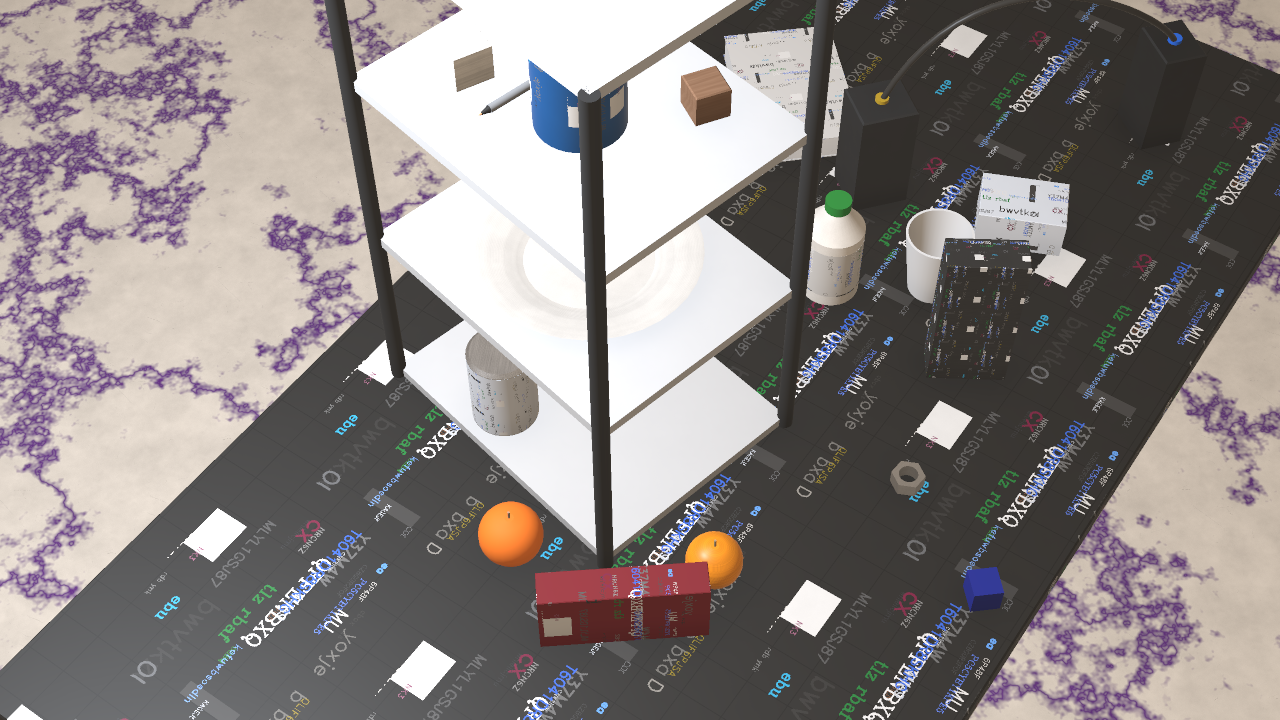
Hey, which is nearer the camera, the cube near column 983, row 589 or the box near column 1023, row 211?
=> the cube
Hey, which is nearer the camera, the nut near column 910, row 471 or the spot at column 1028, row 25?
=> the nut near column 910, row 471
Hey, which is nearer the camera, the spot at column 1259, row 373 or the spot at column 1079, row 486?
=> the spot at column 1079, row 486
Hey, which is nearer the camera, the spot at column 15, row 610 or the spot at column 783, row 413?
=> the spot at column 783, row 413
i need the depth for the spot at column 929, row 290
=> Depth: 2.11 metres.
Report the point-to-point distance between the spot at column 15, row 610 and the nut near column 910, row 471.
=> It's about 1.46 metres.
